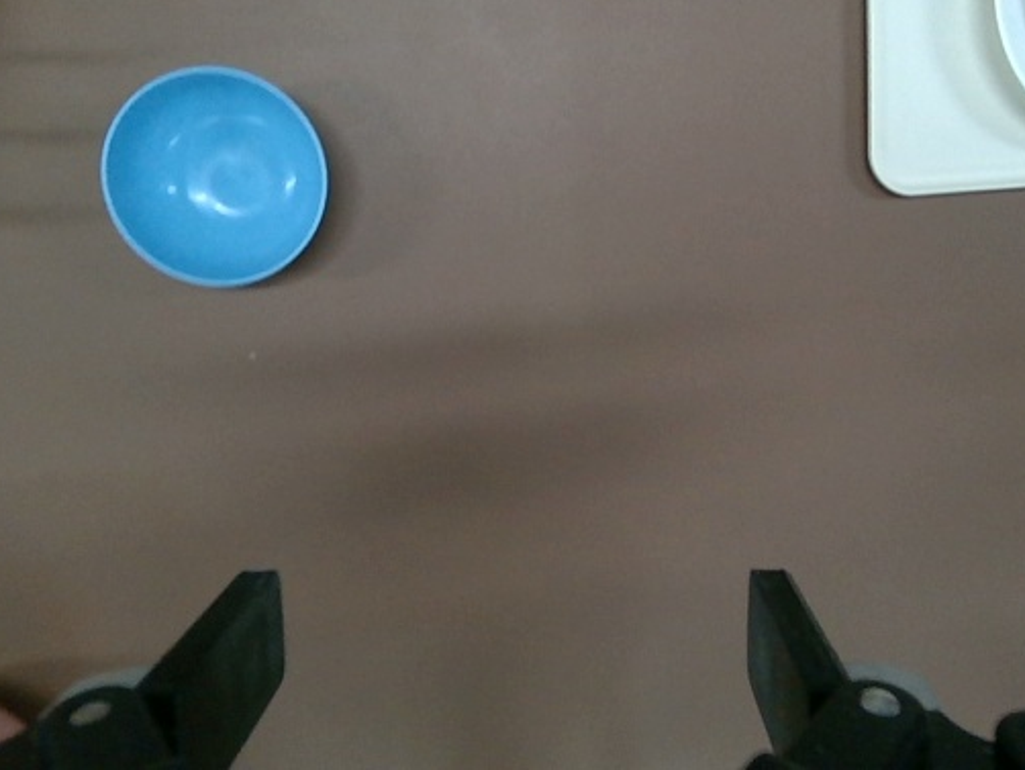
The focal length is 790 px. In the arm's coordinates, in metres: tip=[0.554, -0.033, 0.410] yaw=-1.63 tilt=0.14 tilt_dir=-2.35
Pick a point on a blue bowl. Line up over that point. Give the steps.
Blue bowl: at (215, 158)
Spot straight below the gripper: (494, 275)
Gap right in the image: about -0.181 m
Gap up in the image: about 0.086 m
Image right, in the arm's axes = (cos(yaw), sin(yaw)) = (cos(-1.63), sin(-1.63)) = (-0.059, -0.998)
Image up, in the arm's axes = (-sin(yaw), cos(yaw)) = (0.998, -0.059)
Move = gap right * image right + gap up * image up = -0.181 * (-0.059, -0.998) + 0.086 * (0.998, -0.059) = (0.097, 0.176) m
New position = tip + move = (0.554, -0.033) + (0.097, 0.176) = (0.651, 0.143) m
Distance to move = sqrt(0.097^2 + 0.176^2) = 0.201 m
Lined up before moving (within 0.02 m)? 0.201 >= 0.02, so no
